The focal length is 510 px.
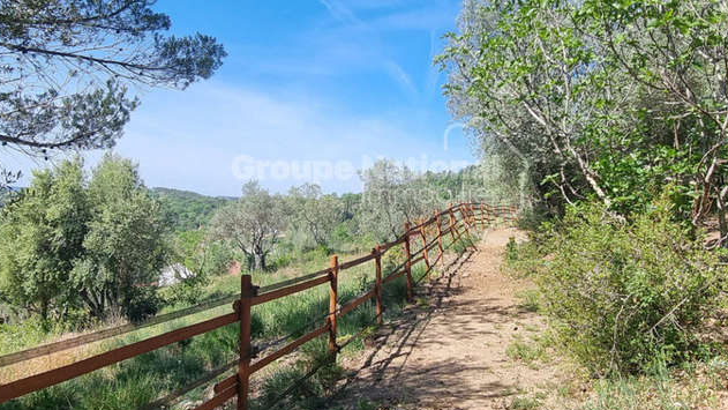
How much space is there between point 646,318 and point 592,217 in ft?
3.58

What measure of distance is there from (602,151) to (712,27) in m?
1.98

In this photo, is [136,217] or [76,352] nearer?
[76,352]

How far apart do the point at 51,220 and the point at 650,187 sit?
18629 mm

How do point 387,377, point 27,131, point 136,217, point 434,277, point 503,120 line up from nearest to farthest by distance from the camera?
point 387,377 → point 27,131 → point 503,120 → point 434,277 → point 136,217

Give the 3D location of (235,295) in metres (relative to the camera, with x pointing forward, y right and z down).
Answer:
(4.48, -1.09, 0.76)

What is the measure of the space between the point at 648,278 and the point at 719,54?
2694 mm

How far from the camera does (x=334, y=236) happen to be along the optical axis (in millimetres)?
42312

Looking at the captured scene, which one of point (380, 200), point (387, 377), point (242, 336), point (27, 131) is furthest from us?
point (380, 200)

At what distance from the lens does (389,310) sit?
8635 mm

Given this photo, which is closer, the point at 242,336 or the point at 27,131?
the point at 242,336

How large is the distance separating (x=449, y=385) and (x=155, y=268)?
1770 cm

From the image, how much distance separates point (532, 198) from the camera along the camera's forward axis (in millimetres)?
14767

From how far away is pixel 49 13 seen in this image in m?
6.89

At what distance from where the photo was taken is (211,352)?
730 centimetres

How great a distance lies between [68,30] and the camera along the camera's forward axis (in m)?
7.25

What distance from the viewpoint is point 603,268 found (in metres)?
4.68

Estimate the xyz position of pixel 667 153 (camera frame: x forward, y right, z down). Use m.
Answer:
(5.48, 3.37, -0.59)

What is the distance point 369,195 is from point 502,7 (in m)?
27.6

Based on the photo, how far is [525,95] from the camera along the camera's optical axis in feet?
23.3

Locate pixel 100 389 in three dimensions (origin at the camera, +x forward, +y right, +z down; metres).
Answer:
(5.95, -2.94, 2.06)

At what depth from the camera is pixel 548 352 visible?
5732 millimetres

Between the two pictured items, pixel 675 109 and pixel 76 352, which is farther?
pixel 76 352
